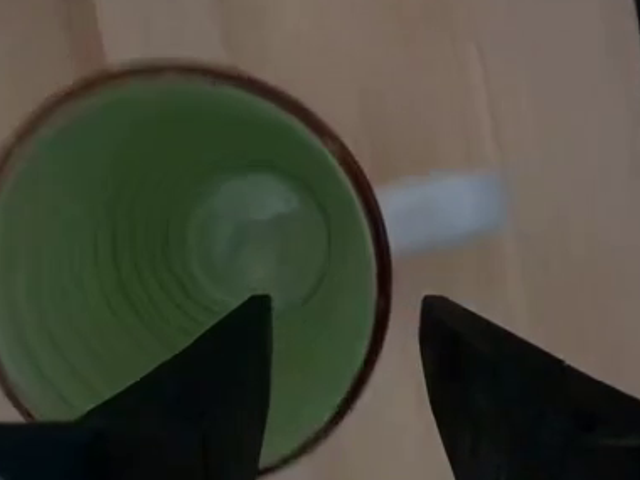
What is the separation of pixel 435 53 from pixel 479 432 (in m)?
0.169

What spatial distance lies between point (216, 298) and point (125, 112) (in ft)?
0.355

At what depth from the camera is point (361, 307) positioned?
117 mm

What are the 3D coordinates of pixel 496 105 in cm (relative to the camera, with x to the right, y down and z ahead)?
(6.9, -5.3, 21.4)

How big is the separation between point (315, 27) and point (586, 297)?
0.151 meters

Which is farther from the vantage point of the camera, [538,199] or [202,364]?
[538,199]

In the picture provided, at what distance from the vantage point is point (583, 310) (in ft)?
0.720

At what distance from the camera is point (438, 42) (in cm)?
21.3

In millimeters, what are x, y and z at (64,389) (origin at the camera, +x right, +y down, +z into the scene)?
(-57, 33, 120)

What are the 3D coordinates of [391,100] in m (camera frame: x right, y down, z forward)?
(0.028, -0.055, 0.215)

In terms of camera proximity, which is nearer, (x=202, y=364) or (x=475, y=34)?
(x=202, y=364)

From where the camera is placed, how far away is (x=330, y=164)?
114 mm

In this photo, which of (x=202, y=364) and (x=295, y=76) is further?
(x=295, y=76)

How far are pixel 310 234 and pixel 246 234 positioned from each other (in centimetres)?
2.5

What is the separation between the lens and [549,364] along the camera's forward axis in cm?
7.7

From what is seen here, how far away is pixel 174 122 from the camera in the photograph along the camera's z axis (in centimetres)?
13.4

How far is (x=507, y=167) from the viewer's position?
8.51 inches

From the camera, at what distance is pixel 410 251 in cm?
21.9

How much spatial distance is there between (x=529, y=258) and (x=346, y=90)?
0.099 metres

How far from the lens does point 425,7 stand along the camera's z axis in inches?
8.36

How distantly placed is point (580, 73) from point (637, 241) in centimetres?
7.0
